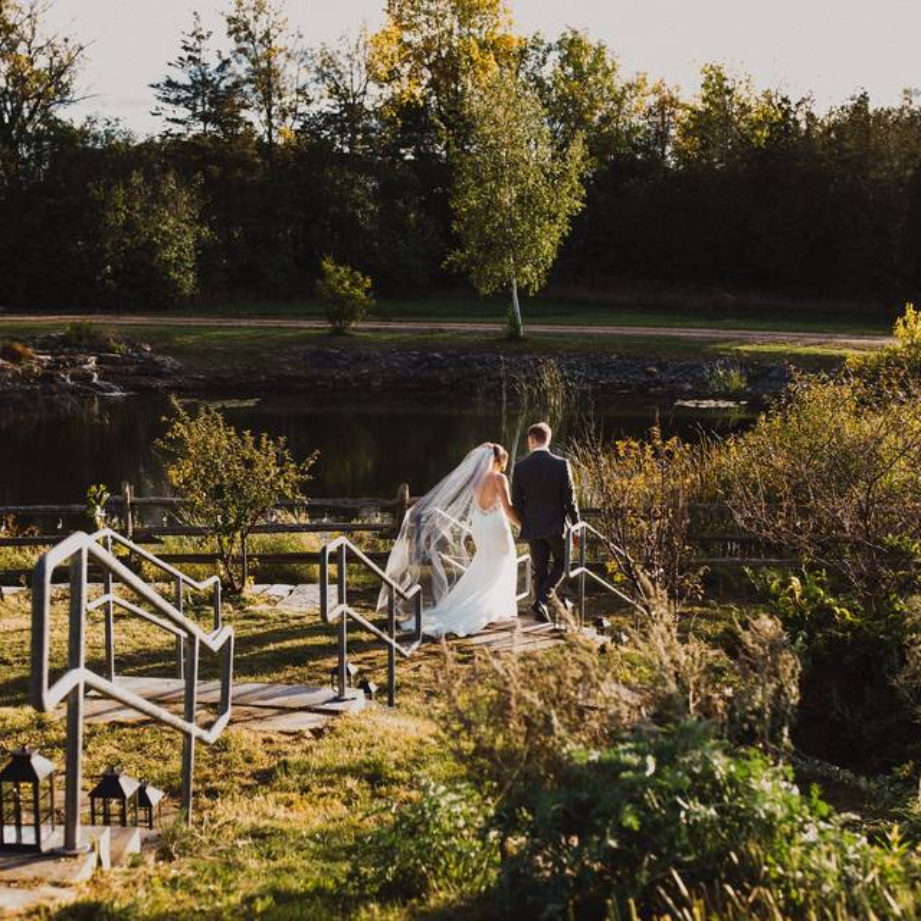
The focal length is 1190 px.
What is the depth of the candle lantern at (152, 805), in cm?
525.8
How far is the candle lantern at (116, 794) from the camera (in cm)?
500.0
